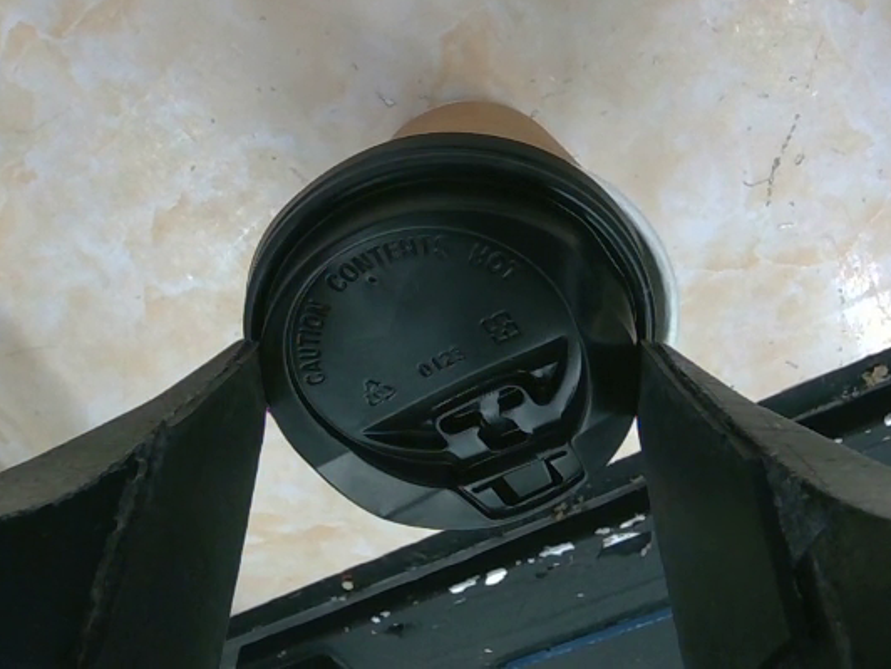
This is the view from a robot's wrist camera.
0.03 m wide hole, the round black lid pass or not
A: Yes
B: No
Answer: B
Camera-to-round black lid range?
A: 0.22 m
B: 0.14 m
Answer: B
